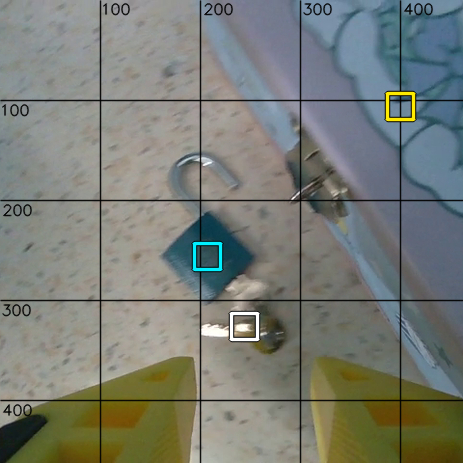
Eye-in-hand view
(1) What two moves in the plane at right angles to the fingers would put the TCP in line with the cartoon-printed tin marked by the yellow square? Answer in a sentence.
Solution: Jog 2.6 centimetres to the right and 6.3 centimetres up.
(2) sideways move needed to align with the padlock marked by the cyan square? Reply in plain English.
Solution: Roughly 1.6 centimetres to the left for the padlock marked by the cyan square.
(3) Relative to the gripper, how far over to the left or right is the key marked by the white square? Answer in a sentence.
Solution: My estimate is 0.3 centimetres to the left.
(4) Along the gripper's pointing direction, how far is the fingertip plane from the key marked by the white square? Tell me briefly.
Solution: Roughly 4.0 centimetres.
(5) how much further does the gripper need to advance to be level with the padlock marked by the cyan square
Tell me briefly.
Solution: 4.9 centimetres in the pointing direction.
